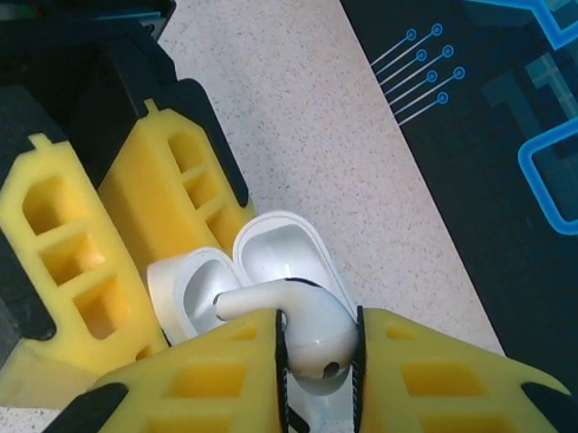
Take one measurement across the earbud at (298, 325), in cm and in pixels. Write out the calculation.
Physical size ≈ 2.6 cm
Opposite edges: (250, 285), (348, 366)
Size in the image = √((348 - 250)² + (366 - 285)²) = 127 px
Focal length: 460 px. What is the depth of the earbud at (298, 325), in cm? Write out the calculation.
Distance from the camera = focal length · physical size / size in the image = 460 · 2.6 / 127 = 9.4 cm
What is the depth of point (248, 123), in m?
0.535
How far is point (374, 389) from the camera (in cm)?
6.2
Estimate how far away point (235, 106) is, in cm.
53.4
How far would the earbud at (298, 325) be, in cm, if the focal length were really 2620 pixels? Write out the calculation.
Distance from the camera = focal length · physical size / size in the image = 2620 · 2.6 / 127 = 53.6 cm
